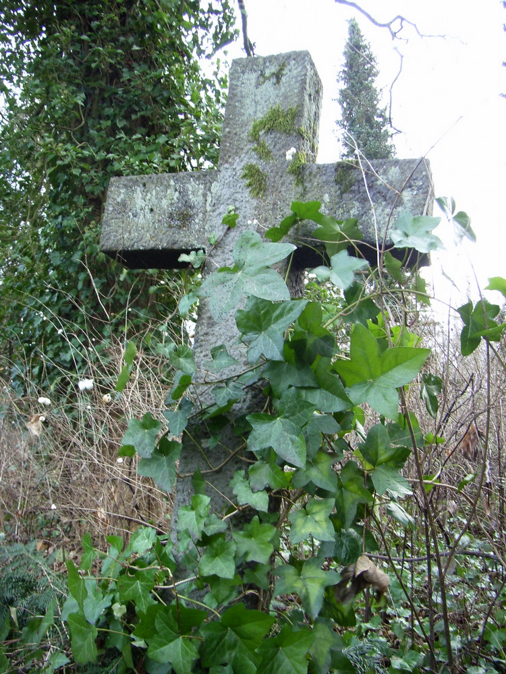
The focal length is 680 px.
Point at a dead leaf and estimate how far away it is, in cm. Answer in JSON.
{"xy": [361, 579], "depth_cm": 95.5}
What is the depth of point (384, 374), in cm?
92.1
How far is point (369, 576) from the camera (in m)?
0.951
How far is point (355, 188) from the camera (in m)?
1.147
